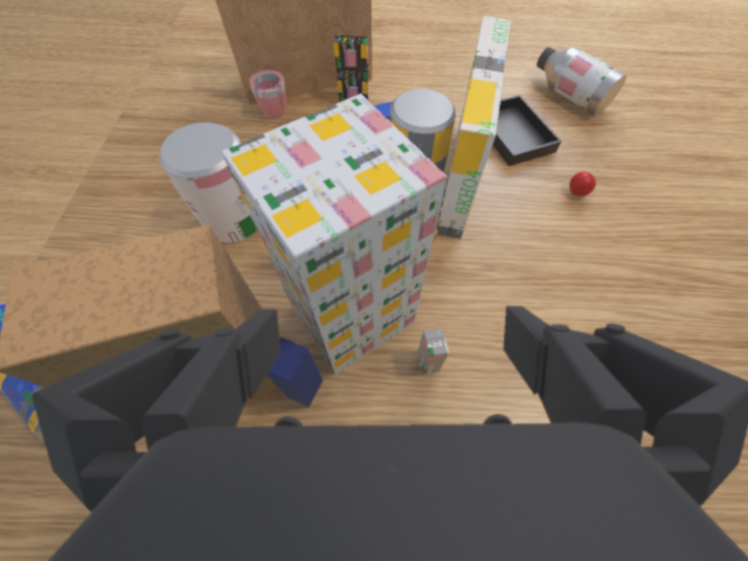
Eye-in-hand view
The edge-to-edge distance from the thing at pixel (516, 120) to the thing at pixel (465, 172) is 0.8 cm.
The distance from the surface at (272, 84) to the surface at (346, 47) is 12.0 cm.
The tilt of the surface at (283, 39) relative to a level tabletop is 90°.
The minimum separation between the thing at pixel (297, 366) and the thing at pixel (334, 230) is 1.2 cm.
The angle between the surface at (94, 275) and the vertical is 90°.
